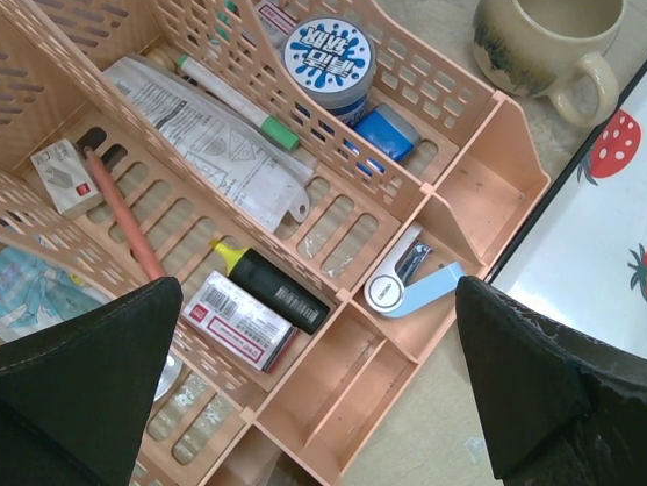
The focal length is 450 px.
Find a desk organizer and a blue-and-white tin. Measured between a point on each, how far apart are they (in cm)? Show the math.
Desk organizer: at (63, 0), depth ≈ 28.2 cm
Blue-and-white tin: at (329, 55), depth ≈ 30.6 cm
Offset in the image plane ≈ 17.0 cm
Depth offset = 30.6 - 28.2 = 2.4 cm
Distance = sqrt(offset in the image plane^2 + depth offset^2) = sqrt(17.0^2 + 2.4^2) = 17.2 cm
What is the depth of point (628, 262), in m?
0.350
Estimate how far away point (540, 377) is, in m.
0.087
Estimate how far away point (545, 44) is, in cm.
30.8
